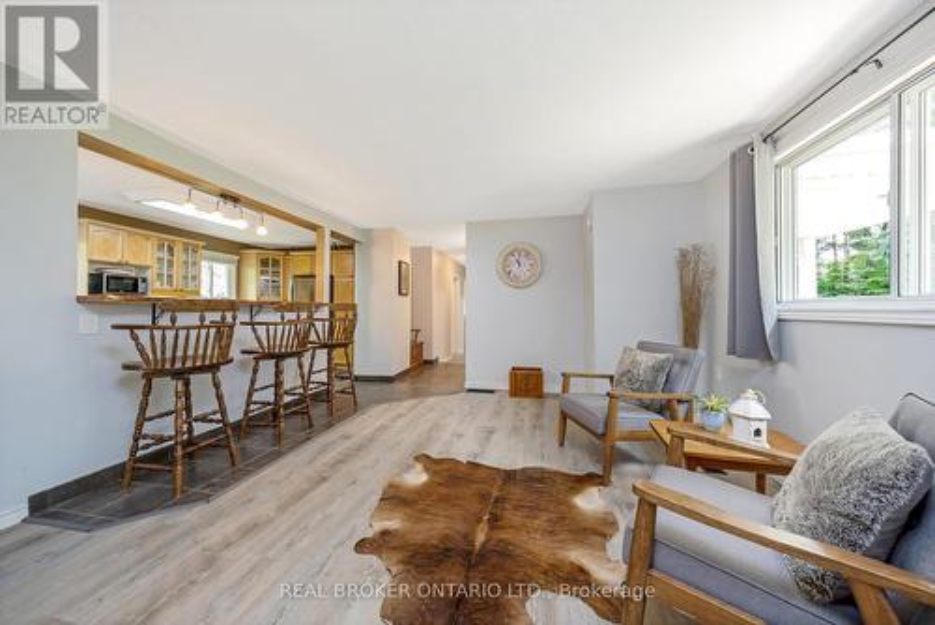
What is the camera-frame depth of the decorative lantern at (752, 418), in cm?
177.6
